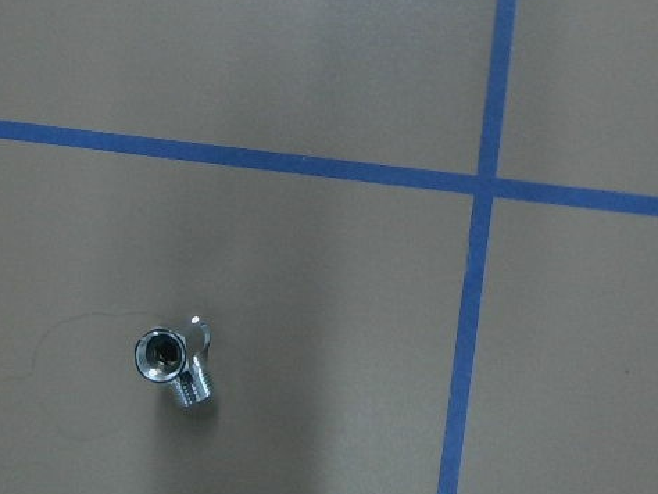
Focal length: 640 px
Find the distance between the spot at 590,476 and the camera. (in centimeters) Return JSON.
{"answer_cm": 34.0}
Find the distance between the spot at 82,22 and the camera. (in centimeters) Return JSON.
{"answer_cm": 34.6}
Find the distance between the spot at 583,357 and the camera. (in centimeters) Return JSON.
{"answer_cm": 33.9}
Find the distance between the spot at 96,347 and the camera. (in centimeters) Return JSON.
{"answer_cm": 34.9}
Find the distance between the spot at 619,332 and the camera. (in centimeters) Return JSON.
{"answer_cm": 33.8}
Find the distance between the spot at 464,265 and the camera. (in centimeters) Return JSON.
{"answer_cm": 34.0}
